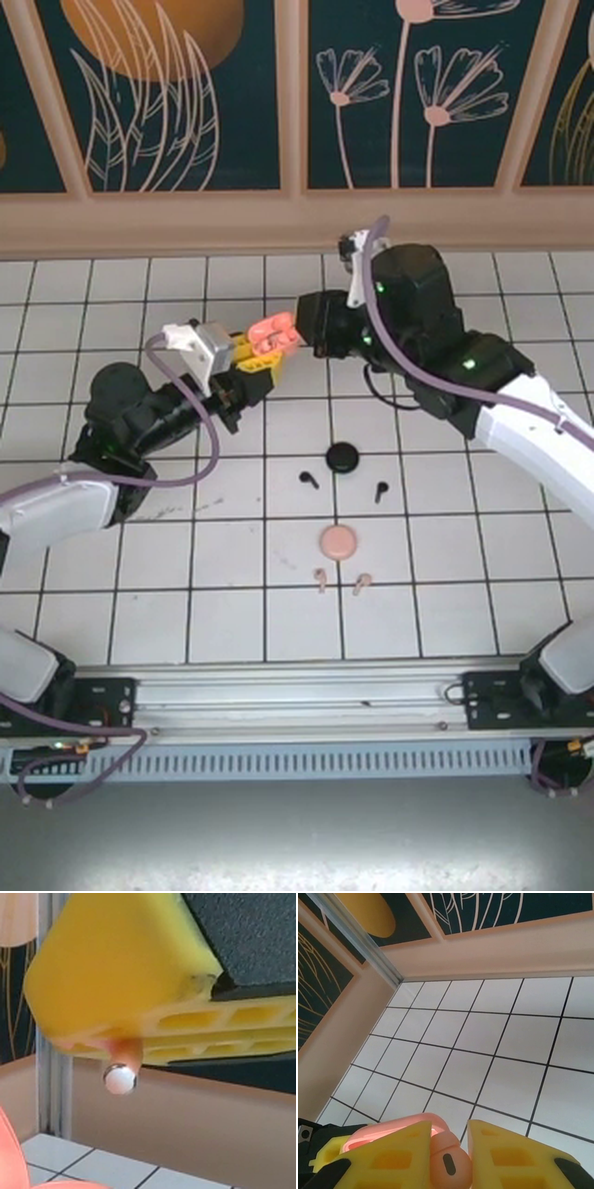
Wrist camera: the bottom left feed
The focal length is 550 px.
**Question:** What's the depth of the spot at 287,988 in this frame, in inches? A rough figure will do.
**Answer:** Approx. 3 in.

**Question:** What's the length of the vector from the spot at 146,991 to the spot at 40,974, in inches? A rough figure will do.
**Answer:** Approx. 1 in.

**Question:** I need to know: is the spot at 171,1108 over 60 in from the camera? True or false?
**Answer:** False.

